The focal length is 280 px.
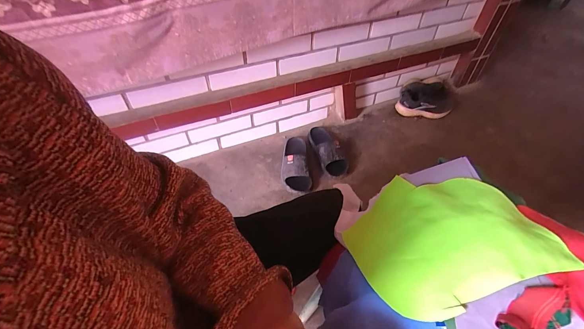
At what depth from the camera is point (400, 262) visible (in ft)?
1.024

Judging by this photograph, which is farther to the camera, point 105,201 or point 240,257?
point 240,257

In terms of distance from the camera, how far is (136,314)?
0.648 feet

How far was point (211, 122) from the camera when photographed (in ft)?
3.302

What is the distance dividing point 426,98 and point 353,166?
54.5 centimetres

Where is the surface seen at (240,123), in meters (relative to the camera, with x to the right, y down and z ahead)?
(-0.199, -0.157, 1.100)

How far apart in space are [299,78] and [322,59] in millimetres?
135

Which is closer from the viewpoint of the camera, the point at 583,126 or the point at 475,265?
the point at 475,265

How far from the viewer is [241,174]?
1.090 metres

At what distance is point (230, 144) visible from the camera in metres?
1.165

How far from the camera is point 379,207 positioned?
1.285 feet

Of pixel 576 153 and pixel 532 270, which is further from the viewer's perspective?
pixel 576 153

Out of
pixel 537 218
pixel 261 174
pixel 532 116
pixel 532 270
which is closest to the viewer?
pixel 532 270

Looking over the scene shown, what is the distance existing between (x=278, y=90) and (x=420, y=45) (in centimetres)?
67.7

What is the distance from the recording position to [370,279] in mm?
321

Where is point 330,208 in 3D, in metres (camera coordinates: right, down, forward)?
(0.062, 0.071, 0.455)

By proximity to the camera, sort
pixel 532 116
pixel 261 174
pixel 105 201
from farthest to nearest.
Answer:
1. pixel 532 116
2. pixel 261 174
3. pixel 105 201

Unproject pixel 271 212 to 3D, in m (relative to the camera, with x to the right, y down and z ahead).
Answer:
(-0.034, 0.081, 0.475)

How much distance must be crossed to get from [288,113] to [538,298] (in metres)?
0.994

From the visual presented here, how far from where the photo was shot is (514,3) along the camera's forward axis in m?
1.214

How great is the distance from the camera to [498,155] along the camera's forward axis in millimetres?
1123

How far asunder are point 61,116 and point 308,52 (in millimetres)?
917

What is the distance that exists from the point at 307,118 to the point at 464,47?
79.6 centimetres
